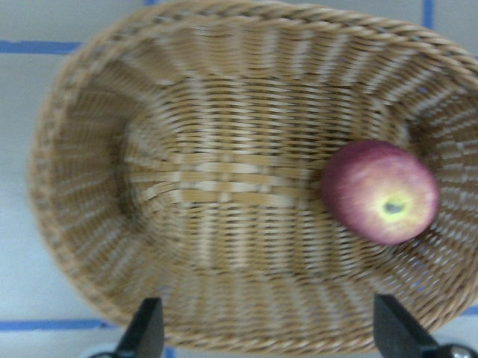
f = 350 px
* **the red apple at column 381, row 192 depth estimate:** 23.6cm
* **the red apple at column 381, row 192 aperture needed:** 8.1cm
